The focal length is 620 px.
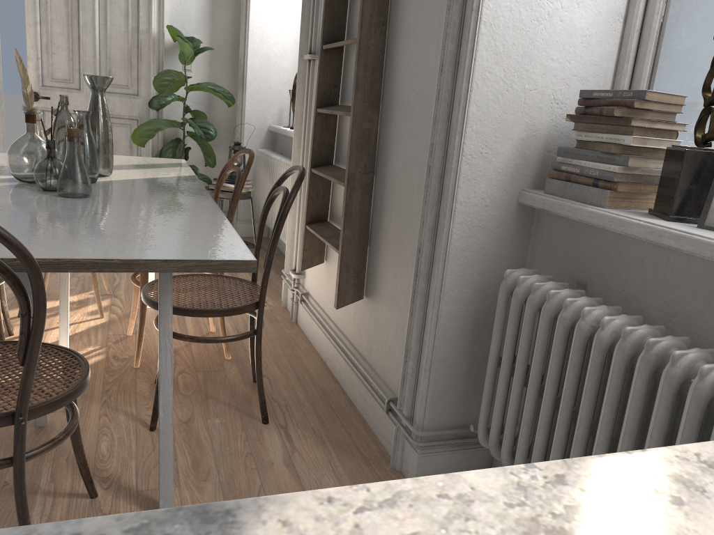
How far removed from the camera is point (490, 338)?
6.23 feet

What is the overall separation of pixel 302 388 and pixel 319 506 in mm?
2302

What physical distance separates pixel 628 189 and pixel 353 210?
103 centimetres

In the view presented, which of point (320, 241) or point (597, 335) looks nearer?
point (597, 335)

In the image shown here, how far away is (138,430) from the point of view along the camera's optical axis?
6.96ft

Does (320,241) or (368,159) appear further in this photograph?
(320,241)

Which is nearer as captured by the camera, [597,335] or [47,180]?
[597,335]

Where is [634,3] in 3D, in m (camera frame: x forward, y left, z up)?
(1.72, -0.77, 0.75)

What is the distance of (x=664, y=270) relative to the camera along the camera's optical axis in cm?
139

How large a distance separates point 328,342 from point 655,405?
1.75m

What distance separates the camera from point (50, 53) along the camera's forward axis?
200 inches

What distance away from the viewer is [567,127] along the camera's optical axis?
5.85 feet

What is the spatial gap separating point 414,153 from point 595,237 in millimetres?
647

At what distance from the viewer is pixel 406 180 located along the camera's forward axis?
2.04 metres

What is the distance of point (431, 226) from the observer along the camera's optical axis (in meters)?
1.82

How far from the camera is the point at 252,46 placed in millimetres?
4889

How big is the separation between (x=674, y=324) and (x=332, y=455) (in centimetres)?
117

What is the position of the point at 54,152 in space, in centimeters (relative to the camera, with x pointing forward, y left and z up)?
(200, 98, 39)

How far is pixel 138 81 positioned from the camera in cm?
508

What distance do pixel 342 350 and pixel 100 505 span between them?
1.12 metres

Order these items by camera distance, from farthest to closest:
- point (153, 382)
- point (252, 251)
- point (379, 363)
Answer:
1. point (252, 251)
2. point (153, 382)
3. point (379, 363)

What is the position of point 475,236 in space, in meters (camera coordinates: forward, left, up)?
(1.78, -0.34, 0.10)

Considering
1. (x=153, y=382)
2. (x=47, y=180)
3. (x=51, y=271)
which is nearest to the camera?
(x=51, y=271)
